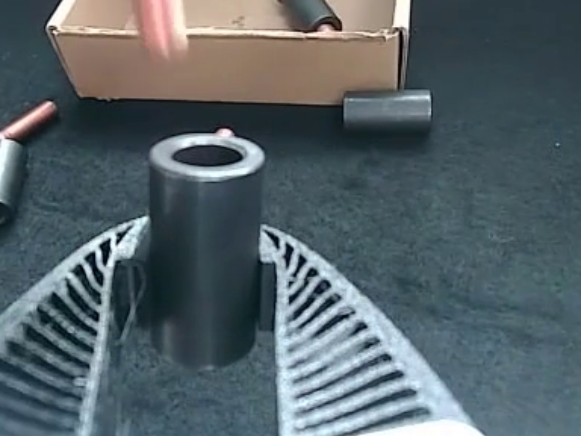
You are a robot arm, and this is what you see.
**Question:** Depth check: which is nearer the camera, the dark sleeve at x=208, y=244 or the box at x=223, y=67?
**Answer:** The dark sleeve

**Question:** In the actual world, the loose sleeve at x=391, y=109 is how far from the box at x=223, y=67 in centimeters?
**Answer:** Approximately 7.2 cm

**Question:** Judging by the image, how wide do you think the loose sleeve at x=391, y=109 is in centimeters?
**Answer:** Approximately 1.6 cm

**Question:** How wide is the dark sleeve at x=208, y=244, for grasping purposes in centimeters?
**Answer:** Approximately 1.9 cm

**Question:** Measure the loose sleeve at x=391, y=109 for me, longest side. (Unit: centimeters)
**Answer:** Approximately 3.5 cm

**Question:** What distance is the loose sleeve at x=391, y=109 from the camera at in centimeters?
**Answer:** Approximately 27.3 cm

